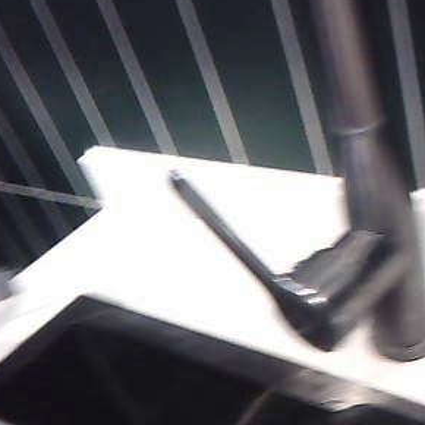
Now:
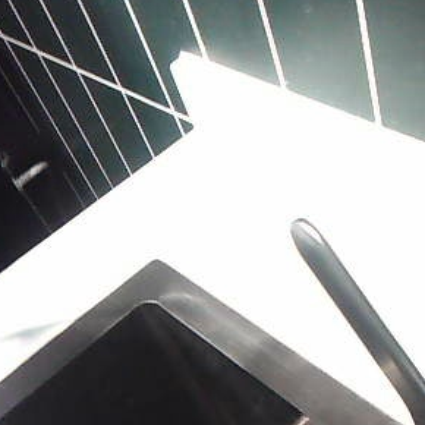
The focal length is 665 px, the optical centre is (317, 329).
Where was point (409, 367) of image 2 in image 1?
[253, 259]
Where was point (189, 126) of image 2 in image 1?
[100, 208]
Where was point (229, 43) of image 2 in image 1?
[130, 131]
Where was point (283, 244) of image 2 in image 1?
[187, 268]
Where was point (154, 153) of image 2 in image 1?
hidden
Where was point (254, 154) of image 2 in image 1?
[159, 214]
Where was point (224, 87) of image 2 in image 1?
[129, 165]
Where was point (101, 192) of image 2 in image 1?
hidden
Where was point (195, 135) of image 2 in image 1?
[111, 211]
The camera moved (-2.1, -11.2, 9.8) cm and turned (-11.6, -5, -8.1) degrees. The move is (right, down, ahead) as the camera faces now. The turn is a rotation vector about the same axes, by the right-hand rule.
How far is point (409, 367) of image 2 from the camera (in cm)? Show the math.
Match in image 1: (253, 259)
Lens distortion: small
Without the rotation = (253, 259) rotated by (11.6, 5, 8.1) degrees = (330, 114)
Shift in y = 114 - 367 = -253 px
Pixels from centre = 114 - 329 = -215 px
Depth = (focal length · move down - pixels from centre · move ahead) / shift = (665 · (-11.2) - (-215) · 9.8) / (-253) = (-7448 - (-2107)) / (-253) = -5341 / (-253) = 21.1 cm
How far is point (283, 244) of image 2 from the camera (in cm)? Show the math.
Match in image 1: (187, 268)
Lens distortion: small
Without the rotation = (187, 268) rotated by (11.6, 5, 8.1) degrees = (262, 115)
Shift in y = 115 - 244 = -129 px
Pixels from centre = 115 - 329 = -214 px
Depth = (focal length · move down - pixels from centre · move ahead) / shift = (665 · (-11.2) - (-214) · 9.8) / (-129) = (-7448 - (-2097.2)) / (-129) = -5350.8 / (-129) = 41.5 cm
